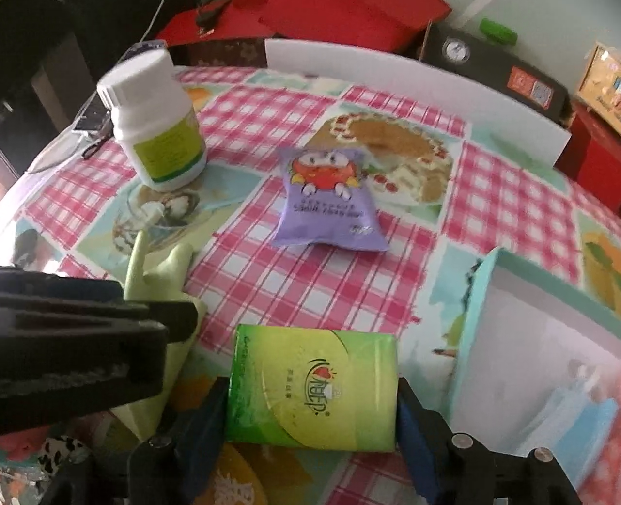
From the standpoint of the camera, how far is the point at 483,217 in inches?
7.25

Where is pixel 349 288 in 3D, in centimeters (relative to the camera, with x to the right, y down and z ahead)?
(2.1, 1.9, 15.6)

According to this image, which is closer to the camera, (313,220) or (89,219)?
(313,220)

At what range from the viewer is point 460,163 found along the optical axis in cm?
21.6

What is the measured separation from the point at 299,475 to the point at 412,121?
280 mm

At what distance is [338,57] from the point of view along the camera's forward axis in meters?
0.319

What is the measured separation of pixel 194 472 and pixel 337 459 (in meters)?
0.072

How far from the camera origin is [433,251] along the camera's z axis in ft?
0.552

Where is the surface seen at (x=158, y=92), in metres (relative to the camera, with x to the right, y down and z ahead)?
(-0.091, -0.102, 0.147)

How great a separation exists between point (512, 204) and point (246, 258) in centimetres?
20.1

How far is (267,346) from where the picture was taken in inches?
4.05

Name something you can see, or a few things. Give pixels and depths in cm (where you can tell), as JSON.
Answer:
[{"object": "blue face mask", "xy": [588, 413]}, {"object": "green tissue pack", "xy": [312, 388], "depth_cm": 9.4}, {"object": "teal box", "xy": [476, 321], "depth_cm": 11.0}]

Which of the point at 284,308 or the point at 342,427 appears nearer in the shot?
the point at 342,427

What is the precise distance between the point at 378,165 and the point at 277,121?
100mm

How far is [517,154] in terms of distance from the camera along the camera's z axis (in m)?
0.231

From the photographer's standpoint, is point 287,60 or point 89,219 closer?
point 89,219

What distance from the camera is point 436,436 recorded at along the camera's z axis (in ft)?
0.228

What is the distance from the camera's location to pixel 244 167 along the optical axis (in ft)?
0.710
